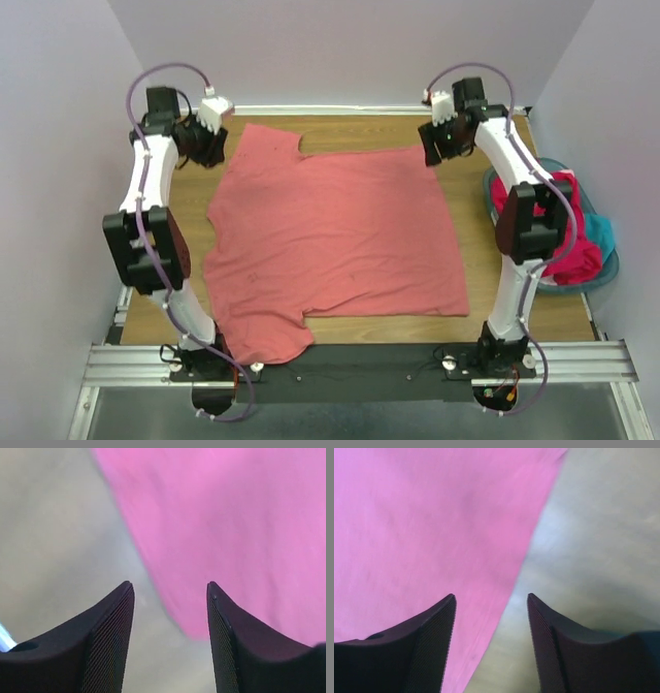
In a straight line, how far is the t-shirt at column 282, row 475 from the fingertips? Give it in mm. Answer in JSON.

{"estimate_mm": 187}

